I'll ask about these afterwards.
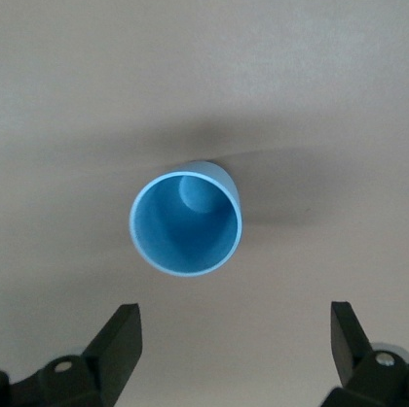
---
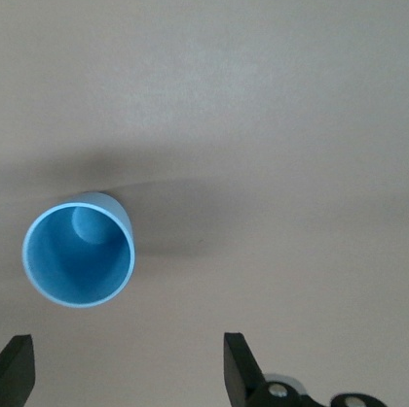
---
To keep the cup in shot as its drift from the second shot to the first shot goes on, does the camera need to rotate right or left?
right
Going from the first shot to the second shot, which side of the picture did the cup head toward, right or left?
left
